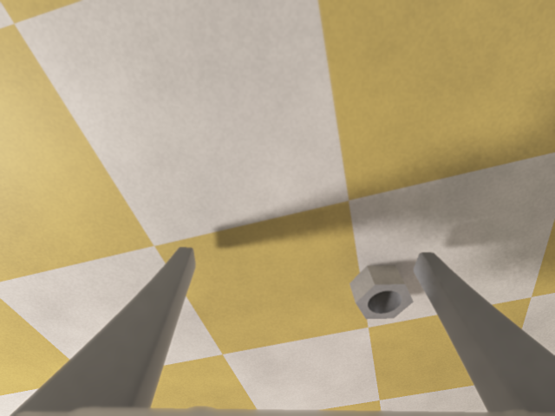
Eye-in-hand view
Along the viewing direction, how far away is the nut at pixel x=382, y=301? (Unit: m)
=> 0.101 metres.
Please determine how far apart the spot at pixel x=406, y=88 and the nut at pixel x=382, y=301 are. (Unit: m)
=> 0.067 metres.
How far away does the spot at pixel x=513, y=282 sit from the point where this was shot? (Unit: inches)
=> 4.1 inches.
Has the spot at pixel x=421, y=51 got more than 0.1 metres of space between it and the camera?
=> Nope.
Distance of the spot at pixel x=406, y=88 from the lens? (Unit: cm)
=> 6.8 centimetres.
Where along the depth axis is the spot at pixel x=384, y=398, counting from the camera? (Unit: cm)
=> 14.5 centimetres.
